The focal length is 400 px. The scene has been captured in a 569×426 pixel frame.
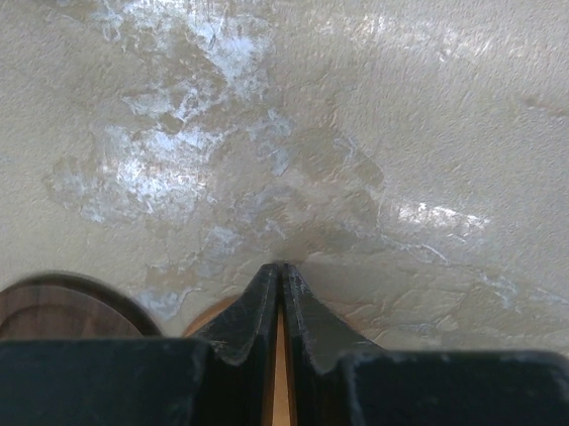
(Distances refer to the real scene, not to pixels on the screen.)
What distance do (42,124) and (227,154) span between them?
0.070 meters

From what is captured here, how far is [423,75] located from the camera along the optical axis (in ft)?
0.408

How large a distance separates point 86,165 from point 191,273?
5.6cm

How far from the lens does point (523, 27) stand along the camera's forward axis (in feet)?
0.385

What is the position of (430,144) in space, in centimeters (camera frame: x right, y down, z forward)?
(4.8, -2.2, 13.0)

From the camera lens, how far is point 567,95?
0.398 ft

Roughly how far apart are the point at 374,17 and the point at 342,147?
0.040 m

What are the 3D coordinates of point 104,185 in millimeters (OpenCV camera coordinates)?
(-67, -10, 149)

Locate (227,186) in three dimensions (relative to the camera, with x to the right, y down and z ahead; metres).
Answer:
(-0.020, -0.010, 0.143)

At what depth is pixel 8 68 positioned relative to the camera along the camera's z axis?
0.458 feet

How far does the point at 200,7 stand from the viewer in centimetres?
12.6

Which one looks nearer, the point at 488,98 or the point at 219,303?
the point at 488,98

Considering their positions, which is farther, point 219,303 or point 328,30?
point 219,303

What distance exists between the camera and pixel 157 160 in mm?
143

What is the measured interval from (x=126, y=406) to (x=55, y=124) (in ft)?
0.466

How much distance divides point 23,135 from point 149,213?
0.177 feet

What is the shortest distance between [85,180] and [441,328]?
14.6 centimetres

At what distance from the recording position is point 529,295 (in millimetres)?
142

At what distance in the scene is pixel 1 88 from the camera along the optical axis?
5.60 inches

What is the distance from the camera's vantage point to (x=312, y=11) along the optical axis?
123 millimetres

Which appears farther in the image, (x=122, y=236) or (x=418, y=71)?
(x=122, y=236)
